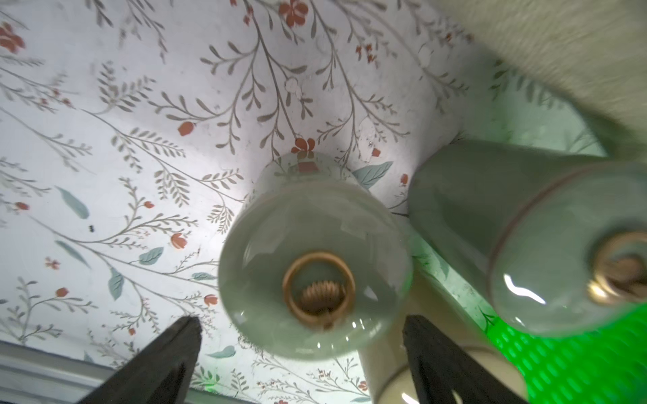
### Less than 6 centimetres between the lens and the point at (x=363, y=25)? True or false?
false

### Determine whether the point at (x=511, y=26) or the point at (x=404, y=135) is closer to the camera.
the point at (x=511, y=26)

### Which sits in front relative to the camera, the point at (x=336, y=385) or the point at (x=503, y=179)?
the point at (x=503, y=179)

### Give me the direct distance from the point at (x=336, y=385) to the point at (x=511, y=26). Round it. Say it as you would aloud.
twenty-nine centimetres

